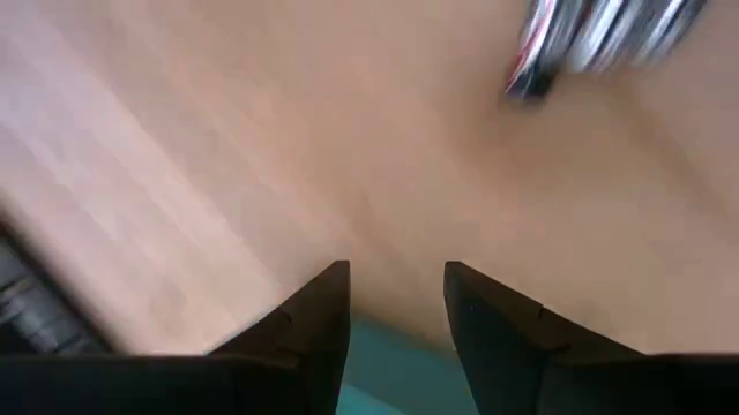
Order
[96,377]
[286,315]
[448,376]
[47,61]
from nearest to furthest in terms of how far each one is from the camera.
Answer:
[96,377] → [286,315] → [448,376] → [47,61]

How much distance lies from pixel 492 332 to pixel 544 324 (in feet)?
0.06

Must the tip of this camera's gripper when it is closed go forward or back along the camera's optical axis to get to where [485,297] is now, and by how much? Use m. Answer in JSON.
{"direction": "back", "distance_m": 0.028}

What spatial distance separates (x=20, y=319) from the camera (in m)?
0.40

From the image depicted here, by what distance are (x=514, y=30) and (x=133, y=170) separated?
239mm

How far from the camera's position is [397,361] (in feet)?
0.57

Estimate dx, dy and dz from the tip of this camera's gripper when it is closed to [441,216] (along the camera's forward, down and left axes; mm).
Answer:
(42, -17, -18)

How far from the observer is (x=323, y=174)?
0.560 feet

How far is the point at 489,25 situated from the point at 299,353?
11.0cm

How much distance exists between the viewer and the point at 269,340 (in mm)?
61

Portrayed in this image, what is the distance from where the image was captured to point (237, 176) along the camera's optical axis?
198mm

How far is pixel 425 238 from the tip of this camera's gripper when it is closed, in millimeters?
52

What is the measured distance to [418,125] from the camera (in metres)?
0.14

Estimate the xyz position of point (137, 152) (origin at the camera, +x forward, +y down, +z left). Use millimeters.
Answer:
(231, -37, 146)

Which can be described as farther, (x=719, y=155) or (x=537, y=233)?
(x=537, y=233)

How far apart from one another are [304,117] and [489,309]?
4.59 inches

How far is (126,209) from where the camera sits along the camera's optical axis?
0.878 ft

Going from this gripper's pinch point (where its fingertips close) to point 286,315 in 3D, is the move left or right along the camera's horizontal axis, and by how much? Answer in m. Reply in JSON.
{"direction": "left", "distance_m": 0.026}

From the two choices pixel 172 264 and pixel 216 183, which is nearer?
pixel 216 183

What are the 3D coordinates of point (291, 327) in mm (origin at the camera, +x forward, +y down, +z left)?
(65, 20, 14)

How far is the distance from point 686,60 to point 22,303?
0.57m

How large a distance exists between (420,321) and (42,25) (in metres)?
0.28

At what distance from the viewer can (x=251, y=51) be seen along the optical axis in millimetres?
161

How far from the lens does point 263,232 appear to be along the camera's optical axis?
20.7 centimetres

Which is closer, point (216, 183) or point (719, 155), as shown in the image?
point (719, 155)

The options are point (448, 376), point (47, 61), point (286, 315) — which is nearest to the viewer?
point (286, 315)

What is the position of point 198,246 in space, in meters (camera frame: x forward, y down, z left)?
(0.244, 0.023, 0.114)
